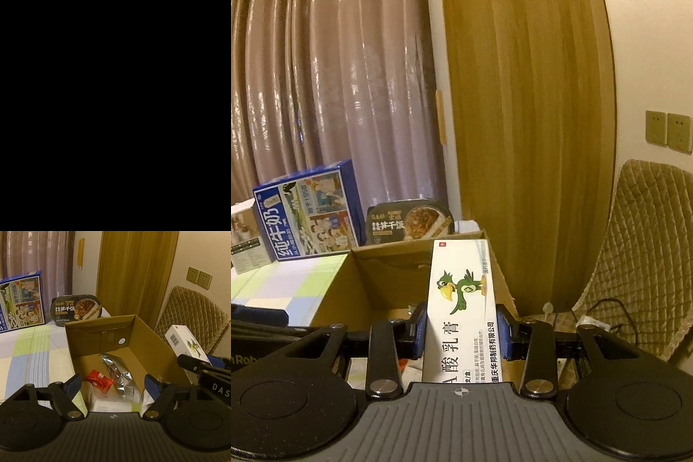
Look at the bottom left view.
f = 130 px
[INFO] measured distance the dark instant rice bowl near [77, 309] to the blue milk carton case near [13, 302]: 275 mm.
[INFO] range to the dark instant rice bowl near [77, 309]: 502 mm.
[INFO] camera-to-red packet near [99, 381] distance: 327 mm.
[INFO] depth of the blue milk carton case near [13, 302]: 385 mm.
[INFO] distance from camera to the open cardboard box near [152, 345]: 352 mm.
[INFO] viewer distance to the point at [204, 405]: 59 mm.
